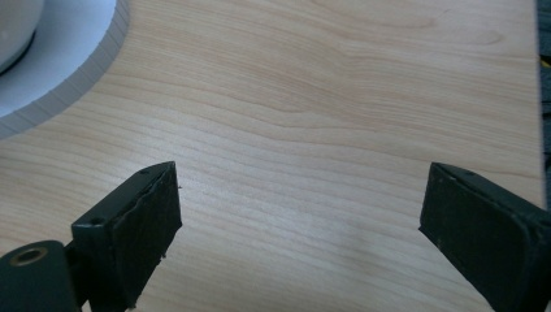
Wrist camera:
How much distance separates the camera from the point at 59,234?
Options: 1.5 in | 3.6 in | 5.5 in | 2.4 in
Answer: 5.5 in
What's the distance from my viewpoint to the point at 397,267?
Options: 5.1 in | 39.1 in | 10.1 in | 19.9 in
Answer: 5.1 in
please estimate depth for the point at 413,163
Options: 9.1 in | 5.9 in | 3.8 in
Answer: 5.9 in
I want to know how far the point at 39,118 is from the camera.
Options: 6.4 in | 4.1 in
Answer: 6.4 in
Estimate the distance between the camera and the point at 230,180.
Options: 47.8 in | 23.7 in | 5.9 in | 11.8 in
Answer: 5.9 in
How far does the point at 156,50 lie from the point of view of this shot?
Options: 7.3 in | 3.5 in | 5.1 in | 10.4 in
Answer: 7.3 in
